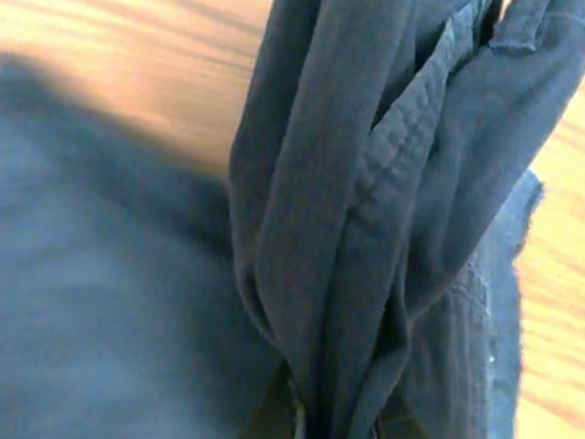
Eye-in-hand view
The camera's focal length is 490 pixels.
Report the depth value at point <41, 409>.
About 25.0 centimetres
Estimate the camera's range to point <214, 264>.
About 28.6 centimetres
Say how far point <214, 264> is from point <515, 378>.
About 20.1 centimetres
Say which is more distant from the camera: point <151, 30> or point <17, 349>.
Point <151, 30>
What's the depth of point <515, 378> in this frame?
About 29.9 centimetres
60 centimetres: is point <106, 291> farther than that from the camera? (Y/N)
N
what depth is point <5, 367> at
About 25.2 centimetres
